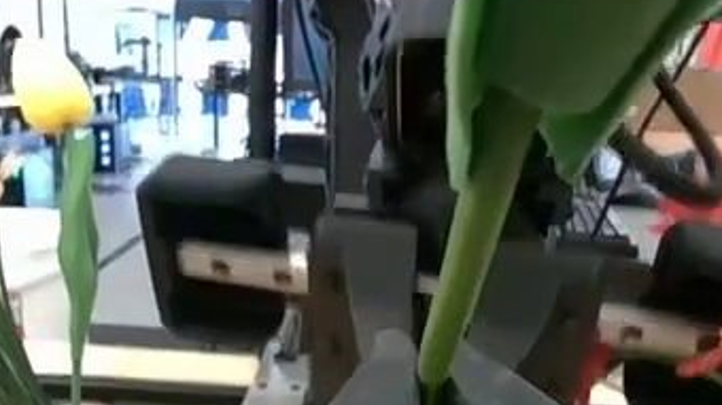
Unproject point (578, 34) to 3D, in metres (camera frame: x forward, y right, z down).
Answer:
(0.068, 0.021, -0.016)

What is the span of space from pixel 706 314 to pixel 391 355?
132 mm

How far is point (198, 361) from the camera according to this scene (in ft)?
2.258

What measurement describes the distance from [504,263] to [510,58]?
11.0 cm

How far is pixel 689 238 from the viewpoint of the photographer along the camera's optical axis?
0.593 feet

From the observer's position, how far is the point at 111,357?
694 mm

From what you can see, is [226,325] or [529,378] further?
[226,325]

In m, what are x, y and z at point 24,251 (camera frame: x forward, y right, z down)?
(2.115, -1.045, 0.154)

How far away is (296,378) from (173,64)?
4483 millimetres

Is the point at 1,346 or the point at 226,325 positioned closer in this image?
the point at 226,325

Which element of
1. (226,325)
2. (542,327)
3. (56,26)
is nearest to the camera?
(542,327)

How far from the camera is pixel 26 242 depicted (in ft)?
7.113

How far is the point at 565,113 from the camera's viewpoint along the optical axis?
0.073m

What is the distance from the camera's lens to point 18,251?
6.931 ft

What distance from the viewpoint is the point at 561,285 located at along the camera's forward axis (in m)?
0.169

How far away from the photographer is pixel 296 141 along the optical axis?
1.022 m

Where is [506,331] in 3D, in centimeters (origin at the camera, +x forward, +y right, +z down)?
(16.9, 3.6, 3.2)

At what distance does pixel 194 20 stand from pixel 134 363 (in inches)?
175.09

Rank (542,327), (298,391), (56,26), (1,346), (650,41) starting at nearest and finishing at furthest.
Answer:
(650,41)
(542,327)
(1,346)
(298,391)
(56,26)

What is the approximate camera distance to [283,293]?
21.8 cm

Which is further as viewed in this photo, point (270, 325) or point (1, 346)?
point (1, 346)
